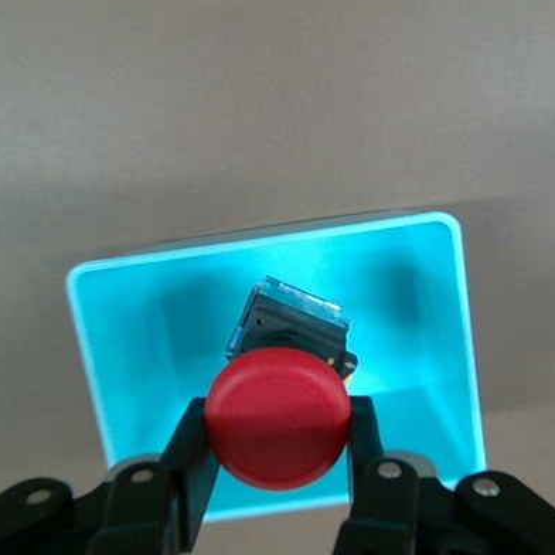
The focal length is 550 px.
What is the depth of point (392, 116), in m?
0.259
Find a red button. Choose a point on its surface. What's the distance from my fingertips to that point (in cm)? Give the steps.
Where the fingertips would meet: at (281, 428), depth ≈ 16.4 cm
Red button: at (278, 414), depth ≈ 14.6 cm
Ahead = object depth - fingertip depth = 14.6 - 16.4 = -1.8 cm
Right of the fingertips ≈ 0.0 cm
Down from the fingertips ≈ -1.1 cm
Distance = √(ahead² + right² + down²) = √((-1.8)² + 0.0² + (-1.1)²) = 2.1 cm
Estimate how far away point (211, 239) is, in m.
0.246
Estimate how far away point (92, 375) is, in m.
0.206
